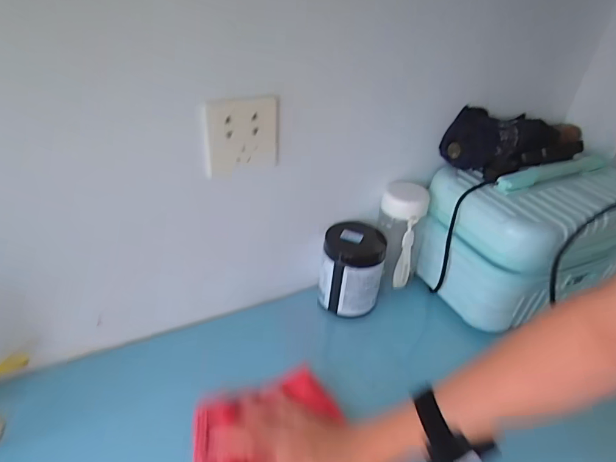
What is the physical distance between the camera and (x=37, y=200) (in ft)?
1.513

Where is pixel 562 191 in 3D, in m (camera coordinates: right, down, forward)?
(0.347, -0.054, 0.568)

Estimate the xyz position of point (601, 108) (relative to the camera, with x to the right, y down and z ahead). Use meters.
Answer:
(0.528, -0.221, 0.755)

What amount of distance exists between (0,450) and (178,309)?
0.265 meters

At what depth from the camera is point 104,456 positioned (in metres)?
0.537

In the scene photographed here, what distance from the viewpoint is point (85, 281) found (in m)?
0.525

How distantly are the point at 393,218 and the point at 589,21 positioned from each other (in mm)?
420

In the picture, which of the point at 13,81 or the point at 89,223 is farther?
the point at 89,223

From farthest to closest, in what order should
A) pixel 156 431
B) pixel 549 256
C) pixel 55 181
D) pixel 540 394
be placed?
pixel 156 431 > pixel 549 256 > pixel 55 181 > pixel 540 394

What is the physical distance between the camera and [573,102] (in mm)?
729

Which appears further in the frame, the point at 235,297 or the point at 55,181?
the point at 235,297

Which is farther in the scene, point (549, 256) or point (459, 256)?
point (459, 256)

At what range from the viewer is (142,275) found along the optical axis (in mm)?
553

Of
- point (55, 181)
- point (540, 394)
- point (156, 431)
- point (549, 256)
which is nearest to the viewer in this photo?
point (540, 394)

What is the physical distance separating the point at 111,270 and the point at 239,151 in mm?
240

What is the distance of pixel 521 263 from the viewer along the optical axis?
1.722 feet

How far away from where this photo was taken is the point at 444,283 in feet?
1.999

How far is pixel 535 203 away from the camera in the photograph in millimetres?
544

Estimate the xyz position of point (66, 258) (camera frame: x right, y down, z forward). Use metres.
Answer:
(-0.306, 0.035, 0.505)

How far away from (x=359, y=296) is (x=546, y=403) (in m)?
0.282

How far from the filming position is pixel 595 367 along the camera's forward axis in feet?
1.068

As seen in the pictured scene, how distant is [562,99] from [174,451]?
83.5 centimetres

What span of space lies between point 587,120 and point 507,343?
592mm
